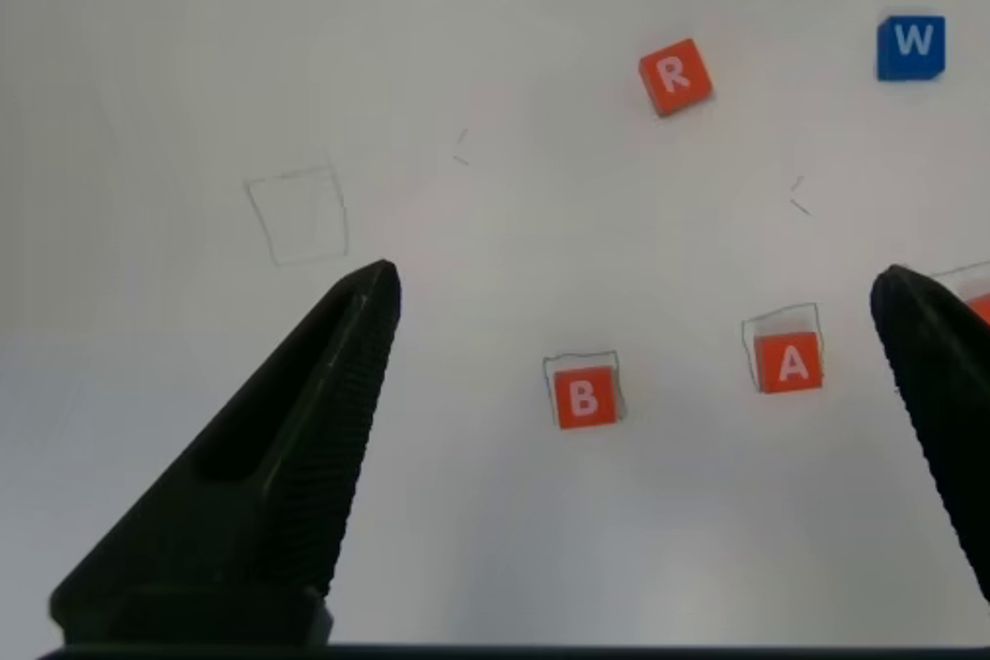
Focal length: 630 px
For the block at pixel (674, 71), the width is 3.3 centimeters.
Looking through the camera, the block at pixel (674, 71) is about 32.7 centimeters away.
